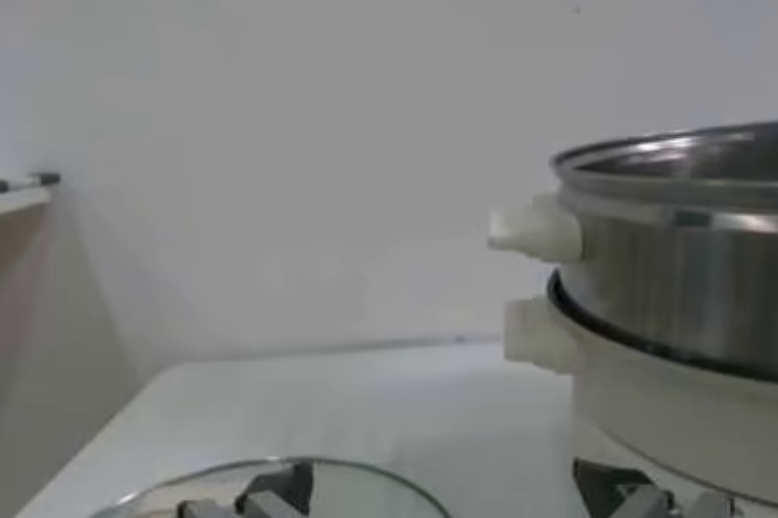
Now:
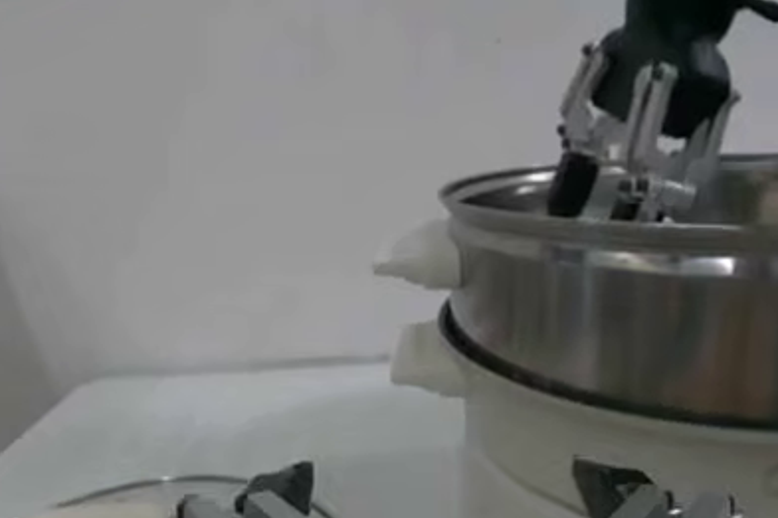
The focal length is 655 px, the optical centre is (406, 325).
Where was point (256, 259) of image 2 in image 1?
[332, 241]
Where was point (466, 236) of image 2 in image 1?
[582, 204]
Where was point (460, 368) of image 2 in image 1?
[578, 343]
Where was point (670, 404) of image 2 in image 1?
out of view
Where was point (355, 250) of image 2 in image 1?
[430, 228]
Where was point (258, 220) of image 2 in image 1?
[333, 201]
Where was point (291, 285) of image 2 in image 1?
[367, 266]
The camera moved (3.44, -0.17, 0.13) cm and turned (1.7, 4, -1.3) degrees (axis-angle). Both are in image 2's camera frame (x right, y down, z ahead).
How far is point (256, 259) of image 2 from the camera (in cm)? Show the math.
Match in image 1: (332, 241)
Lens distortion: small
With the camera's turn undone = (332, 241) rotated by (-1.7, -4, 1.3) degrees = (287, 258)
Parallax in x = 287 − 256 = 31 px
Pixels from centre = 287 − 406 = -119 px
Depth = (focal length × move right − pixels from centre × move ahead) / parallax = (655 × 3.44 − (-119) × 0.13) / 31 = (2253.2 − (-15.47)) / 31 = 2268.67 / 31 = 73.2 cm
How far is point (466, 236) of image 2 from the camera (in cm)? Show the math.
Match in image 1: (582, 204)
Lens distortion: small
With the camera's turn undone = (582, 204) rotated by (-1.7, -4, 1.3) degrees = (535, 229)
Parallax in x = 535 − 466 = 69 px
Pixels from centre = 535 − 406 = 129 px
Depth = (focal length × move right − pixels from centre × move ahead) / parallax = (655 × 3.44 − 129 × 0.13) / 69 = (2253.2 − 16.77) / 69 = 2236.43 / 69 = 32.4 cm
